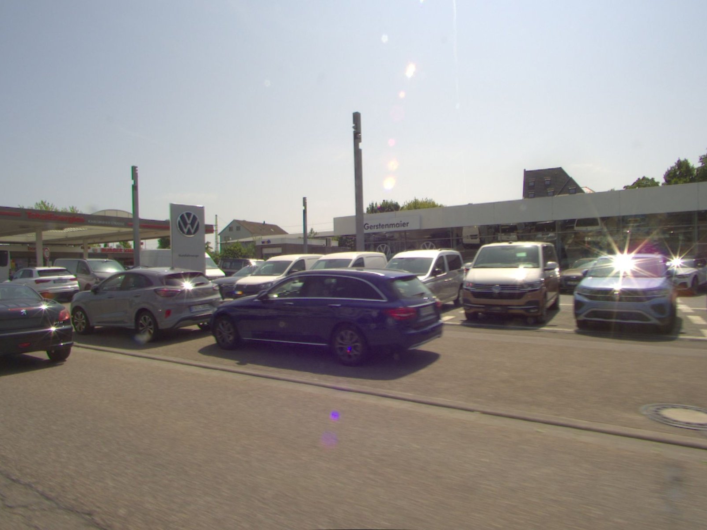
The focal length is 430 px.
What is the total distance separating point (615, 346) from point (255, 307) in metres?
6.46

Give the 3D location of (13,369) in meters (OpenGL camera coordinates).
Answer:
(-5.59, -1.65, -7.19)

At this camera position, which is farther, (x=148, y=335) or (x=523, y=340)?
(x=148, y=335)

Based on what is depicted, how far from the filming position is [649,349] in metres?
7.39

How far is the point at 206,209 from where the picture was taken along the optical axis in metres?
17.1

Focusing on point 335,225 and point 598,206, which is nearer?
point 598,206

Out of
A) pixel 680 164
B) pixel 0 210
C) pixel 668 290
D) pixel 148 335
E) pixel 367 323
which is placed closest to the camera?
pixel 367 323

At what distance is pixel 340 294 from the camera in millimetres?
8072

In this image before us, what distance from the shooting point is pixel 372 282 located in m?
6.79

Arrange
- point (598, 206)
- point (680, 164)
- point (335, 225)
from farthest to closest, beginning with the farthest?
point (680, 164)
point (335, 225)
point (598, 206)

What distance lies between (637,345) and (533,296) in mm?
2371

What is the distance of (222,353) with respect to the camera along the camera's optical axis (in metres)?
8.08

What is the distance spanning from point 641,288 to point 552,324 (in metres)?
2.19

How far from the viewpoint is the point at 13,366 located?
295 inches

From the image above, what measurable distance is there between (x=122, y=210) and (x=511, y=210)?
34633mm

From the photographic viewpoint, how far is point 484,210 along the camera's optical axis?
2343 cm

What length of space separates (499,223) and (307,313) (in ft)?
60.0

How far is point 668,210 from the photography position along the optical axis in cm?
1900

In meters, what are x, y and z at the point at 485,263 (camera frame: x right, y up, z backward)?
(3.68, 0.03, -12.07)

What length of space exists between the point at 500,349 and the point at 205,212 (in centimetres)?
1319

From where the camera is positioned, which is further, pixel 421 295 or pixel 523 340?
pixel 523 340

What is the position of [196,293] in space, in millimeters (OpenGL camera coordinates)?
(-3482, -614, -9665)

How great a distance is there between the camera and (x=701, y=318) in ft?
35.0
